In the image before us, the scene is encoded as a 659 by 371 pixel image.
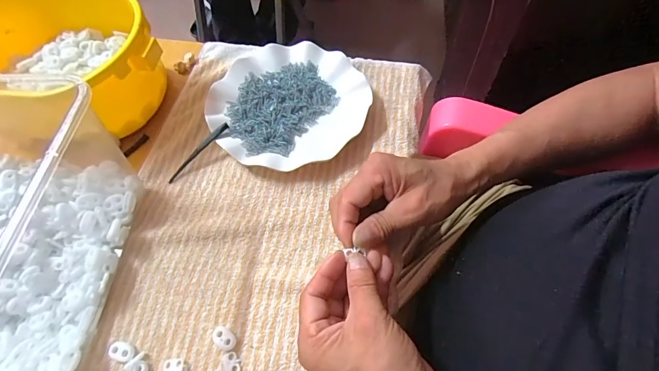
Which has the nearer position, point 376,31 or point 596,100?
point 596,100

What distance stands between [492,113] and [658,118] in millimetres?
150

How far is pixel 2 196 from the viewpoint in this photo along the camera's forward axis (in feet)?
1.074

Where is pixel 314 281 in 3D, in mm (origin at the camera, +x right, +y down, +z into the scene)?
(-11, 75, 280)

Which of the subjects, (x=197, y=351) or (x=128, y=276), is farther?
(x=128, y=276)

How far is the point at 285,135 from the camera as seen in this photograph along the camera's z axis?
40.3cm

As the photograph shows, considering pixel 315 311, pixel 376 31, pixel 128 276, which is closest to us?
pixel 315 311

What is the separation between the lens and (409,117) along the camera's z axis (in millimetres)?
420

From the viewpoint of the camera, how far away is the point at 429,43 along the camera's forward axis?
1.428 meters

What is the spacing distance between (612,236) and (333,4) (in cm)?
124.2

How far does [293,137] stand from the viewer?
1.330 feet

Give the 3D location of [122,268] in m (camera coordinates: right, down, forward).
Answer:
(-0.203, 0.081, 0.348)

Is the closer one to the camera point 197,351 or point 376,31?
point 197,351

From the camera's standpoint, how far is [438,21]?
1.393 metres

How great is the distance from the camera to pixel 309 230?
14.11 inches

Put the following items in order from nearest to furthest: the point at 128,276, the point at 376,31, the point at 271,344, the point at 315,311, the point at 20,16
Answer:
the point at 315,311 → the point at 271,344 → the point at 128,276 → the point at 20,16 → the point at 376,31

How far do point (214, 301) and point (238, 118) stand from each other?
201mm

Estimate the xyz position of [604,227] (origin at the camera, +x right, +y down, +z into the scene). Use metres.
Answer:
(0.191, 0.029, 0.246)

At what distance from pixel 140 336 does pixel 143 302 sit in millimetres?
29

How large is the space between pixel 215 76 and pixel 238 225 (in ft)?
0.702

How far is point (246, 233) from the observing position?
35.8 centimetres

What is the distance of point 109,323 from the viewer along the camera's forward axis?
0.328 meters

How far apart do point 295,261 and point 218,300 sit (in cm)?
7.9
